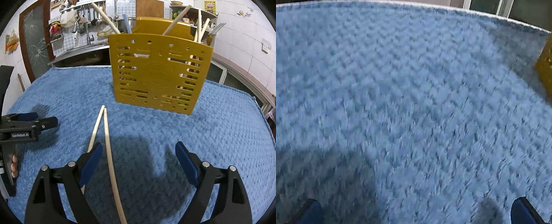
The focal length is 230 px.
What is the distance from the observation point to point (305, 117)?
0.493ft

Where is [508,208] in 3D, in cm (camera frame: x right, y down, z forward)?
(5.7, 5.6, 12.0)

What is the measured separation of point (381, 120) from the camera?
155mm

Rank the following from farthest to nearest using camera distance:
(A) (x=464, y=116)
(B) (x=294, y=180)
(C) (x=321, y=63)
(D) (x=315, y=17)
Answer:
(D) (x=315, y=17), (C) (x=321, y=63), (A) (x=464, y=116), (B) (x=294, y=180)

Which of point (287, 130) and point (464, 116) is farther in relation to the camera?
point (464, 116)

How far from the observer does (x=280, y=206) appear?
0.348ft

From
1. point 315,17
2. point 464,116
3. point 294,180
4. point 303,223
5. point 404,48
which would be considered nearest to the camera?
point 303,223

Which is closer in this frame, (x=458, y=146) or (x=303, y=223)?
(x=303, y=223)

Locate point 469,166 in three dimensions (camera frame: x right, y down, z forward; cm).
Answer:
(3.4, 3.3, 13.8)

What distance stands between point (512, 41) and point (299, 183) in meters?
0.274

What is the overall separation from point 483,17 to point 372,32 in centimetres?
15.4

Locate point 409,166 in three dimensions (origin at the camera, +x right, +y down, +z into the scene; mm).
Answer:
(-3, 32, 134)

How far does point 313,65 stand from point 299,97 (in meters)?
0.041

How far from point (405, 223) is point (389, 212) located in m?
0.010

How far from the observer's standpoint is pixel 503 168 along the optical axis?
0.455ft

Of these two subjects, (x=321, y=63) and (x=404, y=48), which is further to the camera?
(x=404, y=48)

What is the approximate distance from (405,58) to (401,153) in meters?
0.099

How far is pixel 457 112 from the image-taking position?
16.7 centimetres

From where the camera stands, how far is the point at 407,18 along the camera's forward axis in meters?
0.265

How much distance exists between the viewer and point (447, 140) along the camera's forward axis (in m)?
0.149

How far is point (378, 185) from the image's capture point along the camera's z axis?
12.3 cm

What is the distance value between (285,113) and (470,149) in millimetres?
134

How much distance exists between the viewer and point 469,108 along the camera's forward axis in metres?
0.171
